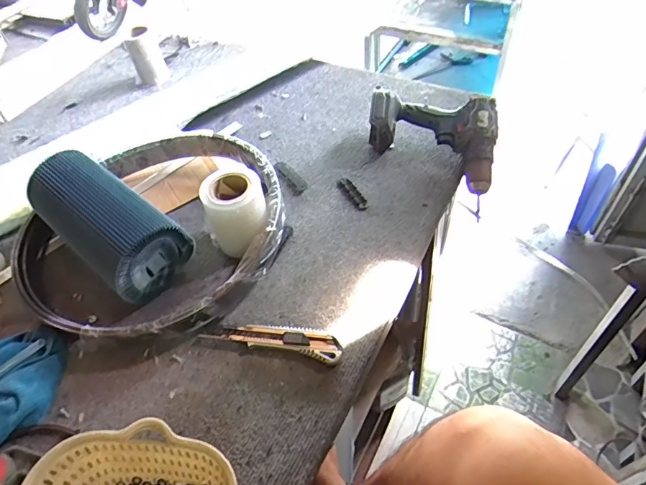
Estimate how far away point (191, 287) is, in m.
0.63
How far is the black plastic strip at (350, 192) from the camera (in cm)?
71.9
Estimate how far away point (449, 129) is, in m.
0.68
